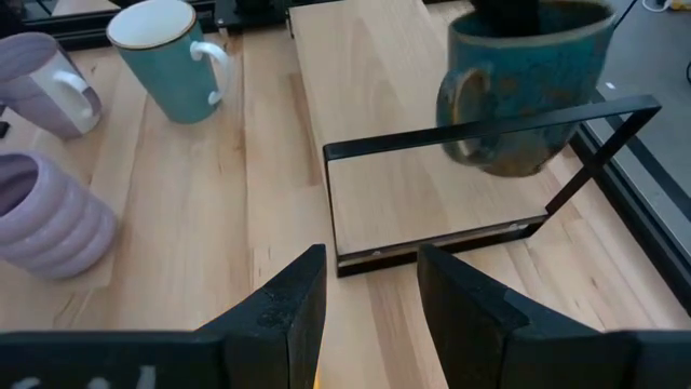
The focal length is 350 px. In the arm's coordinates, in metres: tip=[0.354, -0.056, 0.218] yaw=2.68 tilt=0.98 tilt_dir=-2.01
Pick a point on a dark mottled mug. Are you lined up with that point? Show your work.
Dark mottled mug: pixel (529, 75)
Where the gripper would land, going straight down: (366, 376)
Gap right in the image ~ 0.097 m
Gap up in the image ~ 0.130 m
Image right, in the arm's axes = (cos(yaw), sin(yaw)) = (cos(2.68), sin(2.68)) = (-0.895, 0.445)
Image up, in the arm's axes = (-sin(yaw), cos(yaw)) = (-0.445, -0.895)
Move = gap right * image right + gap up * image up = 0.097 * (-0.895, 0.445) + 0.130 * (-0.445, -0.895) = (-0.145, -0.073) m
Target = tip + move = (0.354, -0.056) + (-0.145, -0.073) = (0.209, -0.129) m
Length of the move = sqrt((-0.145)**2 + (-0.073)**2) = 0.162 m
Lined up (within 0.02 m)? 0.162 >= 0.02, so no
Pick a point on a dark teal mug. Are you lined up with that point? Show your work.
Dark teal mug: pixel (154, 30)
Where the gripper would land, going straight down: (366, 376)
Gap right in the image ~ -0.217 m
Gap up in the image ~ 0.313 m
Image right, in the arm's axes = (cos(yaw), sin(yaw)) = (cos(2.68), sin(2.68)) = (-0.895, 0.445)
Image up, in the arm's axes = (-sin(yaw), cos(yaw)) = (-0.445, -0.895)
Move = gap right * image right + gap up * image up = -0.217 * (-0.895, 0.445) + 0.313 * (-0.445, -0.895) = (0.055, -0.377) m
Target = tip + move = (0.354, -0.056) + (0.055, -0.377) = (0.409, -0.433) m
Length of the move = sqrt(0.055**2 + (-0.377)**2) = 0.381 m
Lined up (within 0.02 m)? 0.381 >= 0.02, so no
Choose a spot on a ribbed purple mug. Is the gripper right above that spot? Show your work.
Ribbed purple mug: pixel (58, 225)
Where the gripper would land, going straight down: (366, 376)
Gap right in the image ~ -0.261 m
Gap up in the image ~ 0.105 m
Image right, in the arm's axes = (cos(yaw), sin(yaw)) = (cos(2.68), sin(2.68)) = (-0.895, 0.445)
Image up, in the arm's axes = (-sin(yaw), cos(yaw)) = (-0.445, -0.895)
Move = gap right * image right + gap up * image up = -0.261 * (-0.895, 0.445) + 0.105 * (-0.445, -0.895) = (0.187, -0.210) m
Target = tip + move = (0.354, -0.056) + (0.187, -0.210) = (0.541, -0.266) m
Length of the move = sqrt(0.187**2 + (-0.210)**2) = 0.281 m
Lined up (within 0.02 m)? 0.281 >= 0.02, so no
